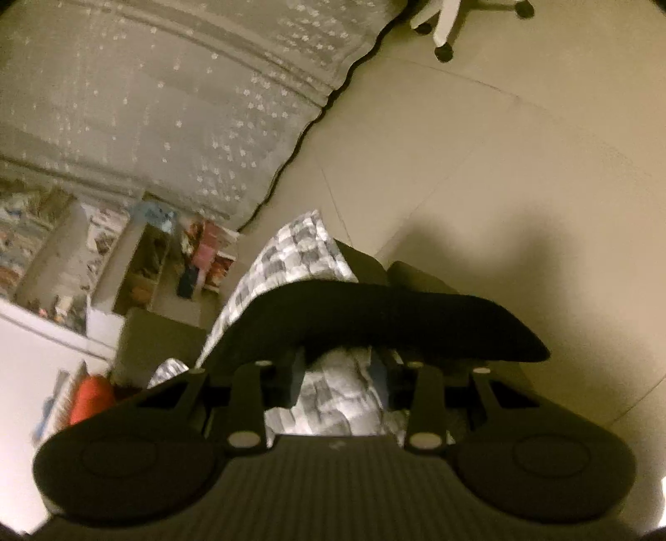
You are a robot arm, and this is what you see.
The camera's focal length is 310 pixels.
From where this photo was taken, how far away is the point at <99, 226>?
I'd estimate 151.4 centimeters.
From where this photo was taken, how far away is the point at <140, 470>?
I'd estimate 4.4 centimeters.
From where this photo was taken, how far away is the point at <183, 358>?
I'd estimate 71.3 centimeters.
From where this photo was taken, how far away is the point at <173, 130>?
I'd estimate 135.6 centimeters.
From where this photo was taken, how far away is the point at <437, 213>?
I'd estimate 66.4 centimeters.
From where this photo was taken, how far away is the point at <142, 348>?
I'd estimate 65.5 centimeters.
